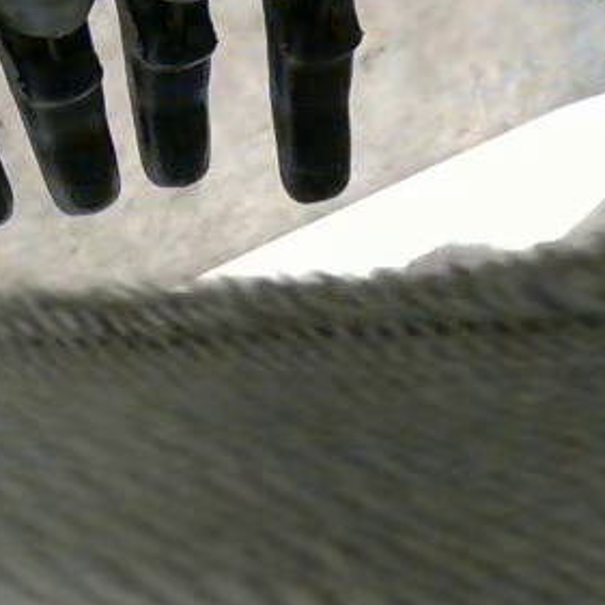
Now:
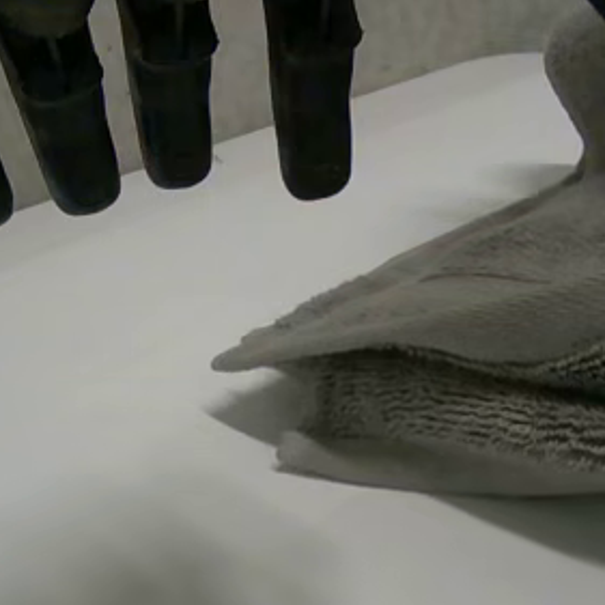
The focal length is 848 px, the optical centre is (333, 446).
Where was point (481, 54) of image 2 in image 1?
[570, 100]
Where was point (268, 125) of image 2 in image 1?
hidden
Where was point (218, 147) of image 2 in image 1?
hidden
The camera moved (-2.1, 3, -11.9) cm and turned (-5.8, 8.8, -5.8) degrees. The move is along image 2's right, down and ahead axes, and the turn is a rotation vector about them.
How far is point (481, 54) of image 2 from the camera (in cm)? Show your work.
Same point in image 1: (570, 100)
Lens distortion: small
Without the rotation = (570, 100) rotated by (5.8, -8.8, 5.8) degrees = (480, 29)
Disparity in y = 29 − 54 = -25 px
Pixels from centre = 29 − 446 = -417 px
Depth = (focal length × move down − pixels from centre × move ahead) ÷ disparity = (848 × 3 − (-417) × (-11.9)) ÷ (-25) = (2544 − 4962.3) ÷ (-25) = -2418.3 ÷ (-25) = 96.7 cm
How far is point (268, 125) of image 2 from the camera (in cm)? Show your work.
Same point in image 1: hidden, so can't triangulate
Depth ≈ 81.6 cm
